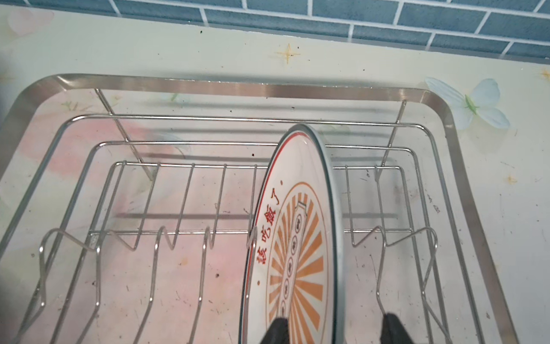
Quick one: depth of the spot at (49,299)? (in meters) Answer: Approximately 0.284 m.
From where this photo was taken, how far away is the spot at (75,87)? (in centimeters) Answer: It's about 24.6 cm away.
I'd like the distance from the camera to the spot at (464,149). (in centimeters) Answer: The spot at (464,149) sits about 31.1 cm away.
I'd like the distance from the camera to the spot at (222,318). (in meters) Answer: 0.261 m.
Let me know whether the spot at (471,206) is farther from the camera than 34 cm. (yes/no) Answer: No
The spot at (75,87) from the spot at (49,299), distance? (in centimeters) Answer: roughly 16.6 cm
